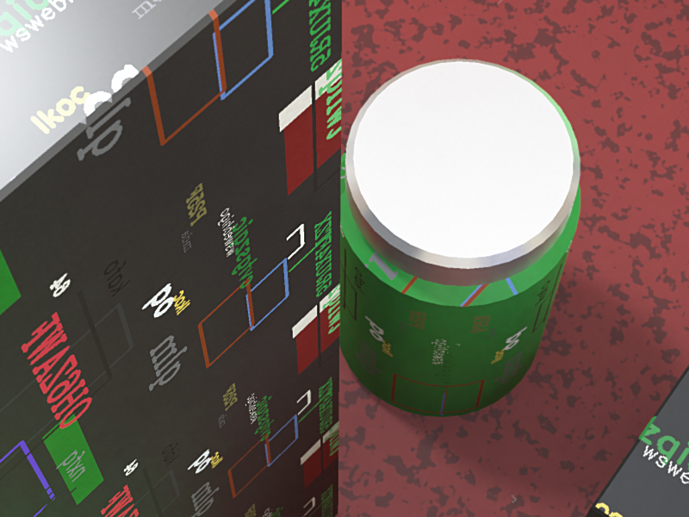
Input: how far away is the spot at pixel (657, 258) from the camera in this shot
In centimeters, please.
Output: about 53 centimeters
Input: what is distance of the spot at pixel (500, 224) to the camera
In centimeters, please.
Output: about 40 centimeters
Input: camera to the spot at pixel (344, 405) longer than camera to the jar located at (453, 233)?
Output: yes
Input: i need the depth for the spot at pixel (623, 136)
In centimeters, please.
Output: about 54 centimeters
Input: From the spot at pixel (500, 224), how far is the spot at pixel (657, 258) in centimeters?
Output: about 14 centimeters
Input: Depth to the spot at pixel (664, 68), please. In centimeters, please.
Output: about 55 centimeters
